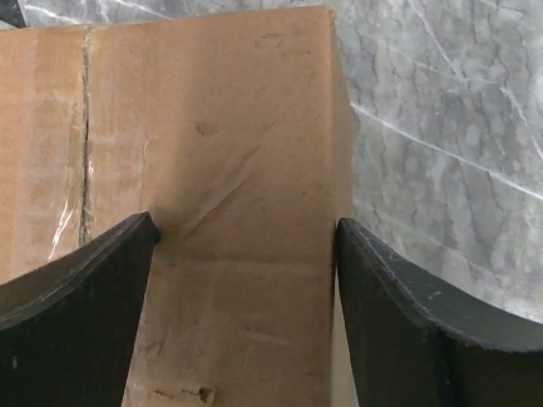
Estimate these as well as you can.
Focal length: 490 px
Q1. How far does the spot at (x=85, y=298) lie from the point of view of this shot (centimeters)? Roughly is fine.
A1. About 10cm from the camera.

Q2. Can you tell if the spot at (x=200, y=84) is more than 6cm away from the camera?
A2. Yes

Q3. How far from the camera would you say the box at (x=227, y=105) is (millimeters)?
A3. Estimated at 146mm.

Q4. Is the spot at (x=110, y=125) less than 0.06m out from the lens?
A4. No

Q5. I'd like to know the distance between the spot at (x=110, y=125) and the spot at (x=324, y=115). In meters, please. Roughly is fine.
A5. Best guess: 0.07m.

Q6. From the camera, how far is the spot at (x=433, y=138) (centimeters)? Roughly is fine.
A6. 23cm, roughly.

